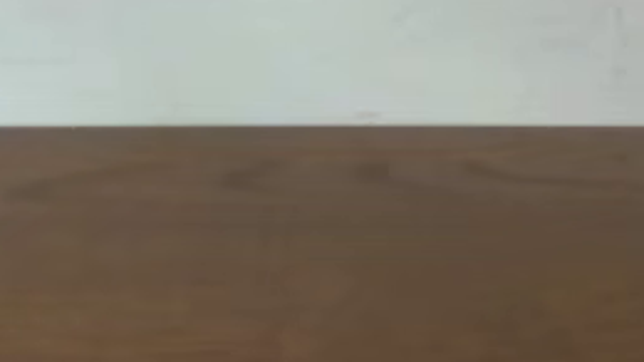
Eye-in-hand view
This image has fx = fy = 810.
Camera distance of pixel (286, 11)? Give it in mm.
577
Please identify which of pixel (546, 187) and pixel (300, 311) is nearest the camera.
pixel (300, 311)
Which is nearer to us in this shot, pixel (184, 303) or pixel (476, 92)?
pixel (184, 303)
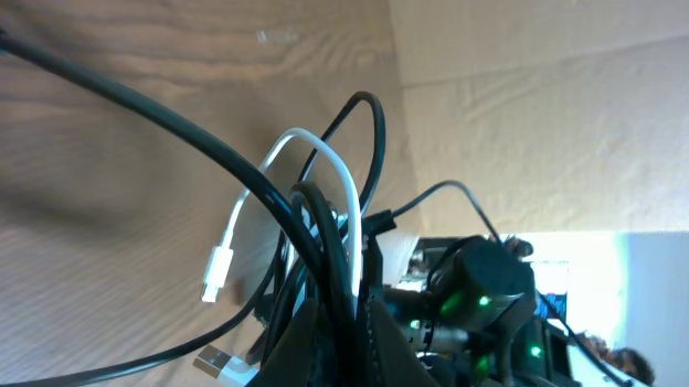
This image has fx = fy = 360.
Camera distance of pixel (675, 253)? Give it in mm.
3001
Please identify which of pixel (441, 218) and pixel (437, 32) is nearest the camera.
pixel (437, 32)
Which is nearer to us in this shot, pixel (590, 124) or pixel (665, 333)?
pixel (590, 124)
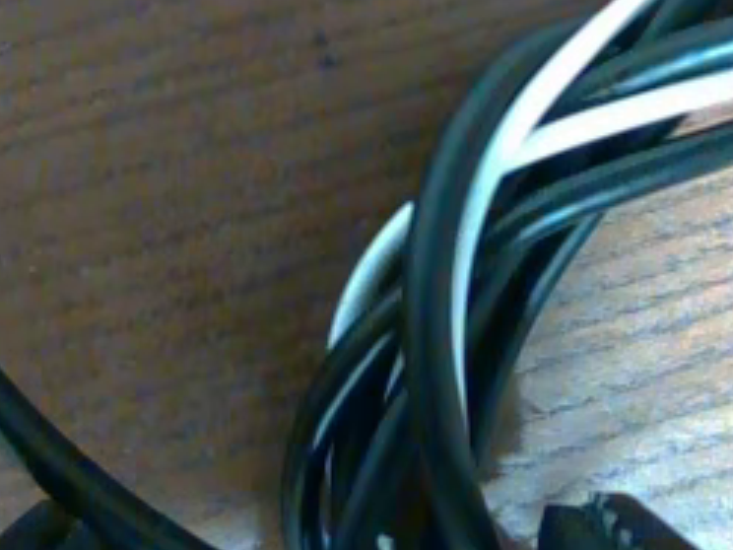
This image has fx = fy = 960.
Camera distance of pixel (654, 353)? Give it in mm.
113
